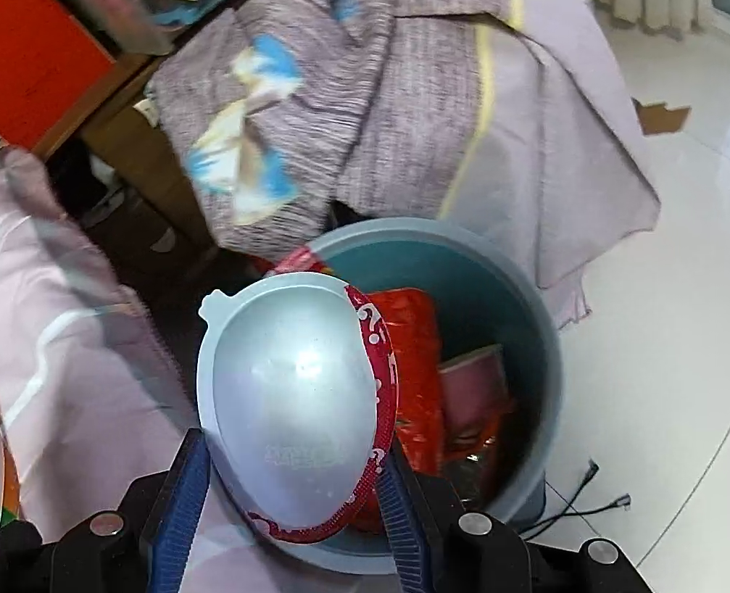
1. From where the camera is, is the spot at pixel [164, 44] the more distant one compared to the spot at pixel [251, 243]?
Yes
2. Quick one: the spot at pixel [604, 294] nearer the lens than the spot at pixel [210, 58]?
No
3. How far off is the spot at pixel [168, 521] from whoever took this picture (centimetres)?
Approx. 6.9 cm
